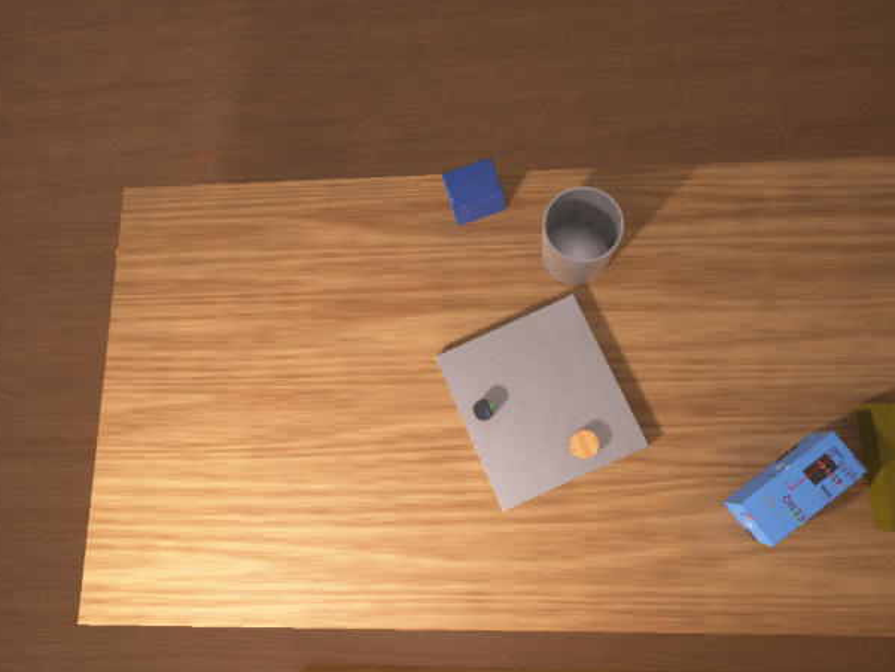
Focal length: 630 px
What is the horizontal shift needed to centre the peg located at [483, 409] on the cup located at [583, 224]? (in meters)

0.207 m

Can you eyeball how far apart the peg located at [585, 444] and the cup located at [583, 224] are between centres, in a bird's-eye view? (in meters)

0.215 m

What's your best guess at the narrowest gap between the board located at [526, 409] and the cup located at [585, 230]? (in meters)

0.014 m

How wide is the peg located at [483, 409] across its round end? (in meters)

0.021 m

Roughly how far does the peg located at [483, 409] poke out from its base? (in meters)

0.016 m

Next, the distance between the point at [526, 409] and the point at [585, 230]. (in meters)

0.216 m

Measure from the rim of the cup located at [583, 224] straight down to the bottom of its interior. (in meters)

0.086 m

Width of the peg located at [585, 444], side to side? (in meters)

0.029 m

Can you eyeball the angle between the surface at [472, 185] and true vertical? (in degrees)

90°

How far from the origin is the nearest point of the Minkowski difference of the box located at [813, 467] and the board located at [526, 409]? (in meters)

0.093 m

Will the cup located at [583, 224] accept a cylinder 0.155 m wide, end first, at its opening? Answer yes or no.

no

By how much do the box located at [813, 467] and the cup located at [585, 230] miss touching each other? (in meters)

0.264 m

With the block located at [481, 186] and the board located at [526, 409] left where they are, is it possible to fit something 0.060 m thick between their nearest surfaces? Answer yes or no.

yes

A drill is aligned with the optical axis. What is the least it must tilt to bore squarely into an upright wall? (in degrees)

77°

